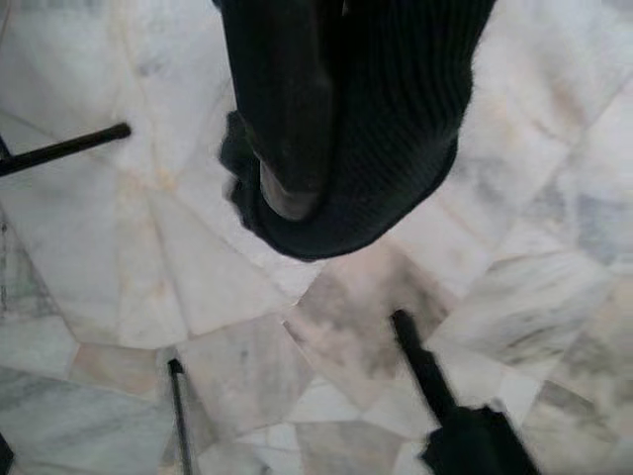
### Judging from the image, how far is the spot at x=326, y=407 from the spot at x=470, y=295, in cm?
Estimated: 43.3 centimetres.

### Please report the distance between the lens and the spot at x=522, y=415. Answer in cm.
Maybe 100.1 centimetres.

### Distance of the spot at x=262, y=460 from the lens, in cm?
I'd estimate 101.6 centimetres.

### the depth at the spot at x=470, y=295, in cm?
Roughly 83.1 centimetres from the viewpoint.

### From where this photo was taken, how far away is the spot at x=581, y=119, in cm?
About 70.8 centimetres from the camera.

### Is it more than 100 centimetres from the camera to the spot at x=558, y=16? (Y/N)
N

